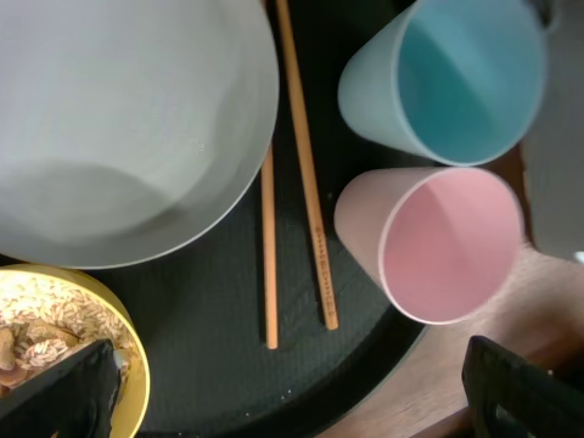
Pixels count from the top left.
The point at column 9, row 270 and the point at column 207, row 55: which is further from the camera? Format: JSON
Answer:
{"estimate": "point at column 207, row 55"}
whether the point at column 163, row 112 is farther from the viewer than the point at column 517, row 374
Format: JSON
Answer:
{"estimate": true}
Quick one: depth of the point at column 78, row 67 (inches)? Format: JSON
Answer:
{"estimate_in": 7.9}
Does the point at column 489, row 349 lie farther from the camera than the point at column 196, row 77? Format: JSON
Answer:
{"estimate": false}
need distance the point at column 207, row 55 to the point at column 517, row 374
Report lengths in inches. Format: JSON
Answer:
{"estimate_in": 8.1}
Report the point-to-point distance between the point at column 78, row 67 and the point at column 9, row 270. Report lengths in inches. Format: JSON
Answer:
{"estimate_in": 4.1}
